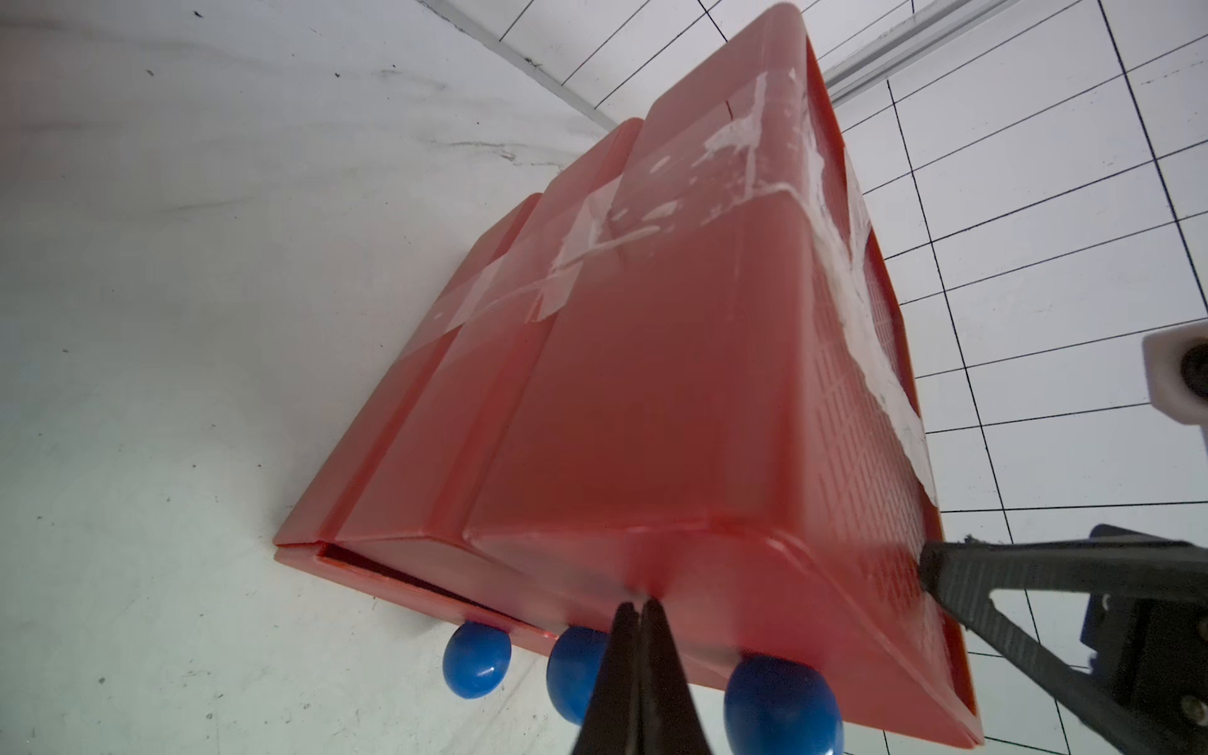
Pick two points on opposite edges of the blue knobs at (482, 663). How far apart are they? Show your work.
Physical size ~ 3.0 cm
Edges: (444, 652), (506, 671)
Apparent size = sqrt((506 - 444)**2 + (671 - 652)**2) = 65 px
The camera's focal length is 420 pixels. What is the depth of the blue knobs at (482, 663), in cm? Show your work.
Depth = focal length * physical size / apparent size = 420 * 3.0 / 65 = 19.4 cm
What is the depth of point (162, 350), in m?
0.169
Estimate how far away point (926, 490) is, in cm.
17.4
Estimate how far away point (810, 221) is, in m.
0.097
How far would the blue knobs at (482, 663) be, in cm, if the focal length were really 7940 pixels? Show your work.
Depth = focal length * physical size / apparent size = 7940 * 3.0 / 65 = 366.5 cm
